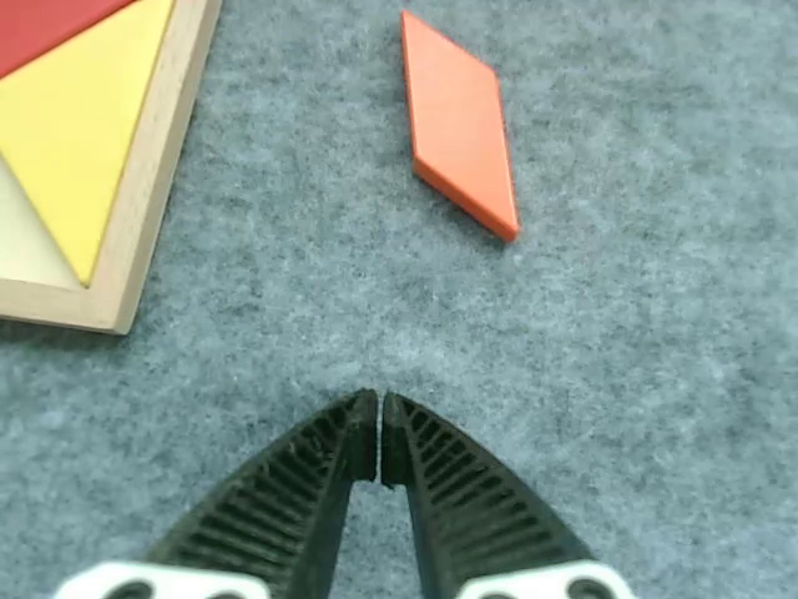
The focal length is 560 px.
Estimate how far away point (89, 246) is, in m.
0.147
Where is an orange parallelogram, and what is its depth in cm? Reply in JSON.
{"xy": [459, 121], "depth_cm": 15.5}
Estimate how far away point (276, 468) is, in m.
0.099
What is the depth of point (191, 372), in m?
0.147
